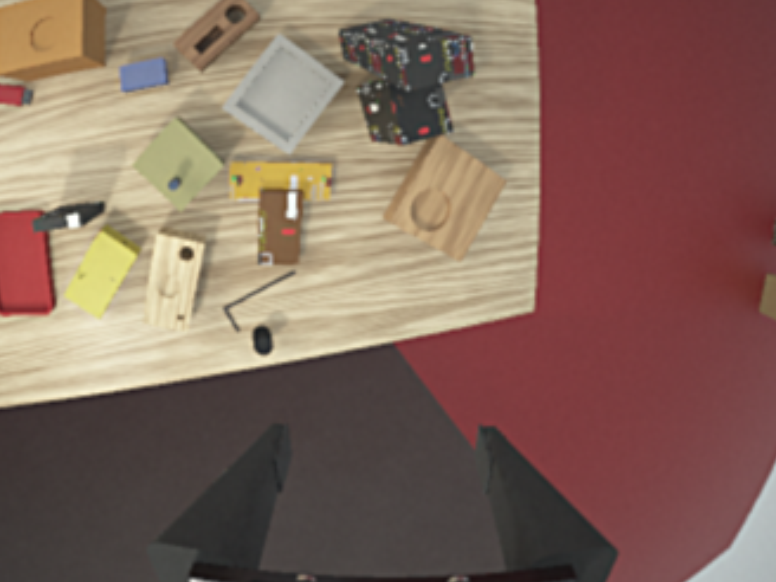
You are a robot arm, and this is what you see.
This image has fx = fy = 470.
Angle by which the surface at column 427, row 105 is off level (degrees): 0°
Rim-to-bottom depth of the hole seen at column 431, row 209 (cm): 0.9cm
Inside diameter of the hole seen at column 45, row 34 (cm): 2.7cm
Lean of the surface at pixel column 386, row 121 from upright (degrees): 1°
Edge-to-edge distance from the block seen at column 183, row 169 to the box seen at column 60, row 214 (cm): 4.9cm
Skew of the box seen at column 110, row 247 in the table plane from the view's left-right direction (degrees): 49°
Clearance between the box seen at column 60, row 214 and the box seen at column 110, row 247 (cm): 1.2cm
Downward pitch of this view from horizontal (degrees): 63°
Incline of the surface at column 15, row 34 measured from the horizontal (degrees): 0°
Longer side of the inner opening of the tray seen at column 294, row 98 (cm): 6.6cm
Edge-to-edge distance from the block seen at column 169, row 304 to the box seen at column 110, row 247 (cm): 1.5cm
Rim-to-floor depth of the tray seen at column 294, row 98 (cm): 0.8cm
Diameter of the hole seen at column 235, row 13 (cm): 1.8cm
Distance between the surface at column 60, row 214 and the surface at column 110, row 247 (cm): 5.9cm
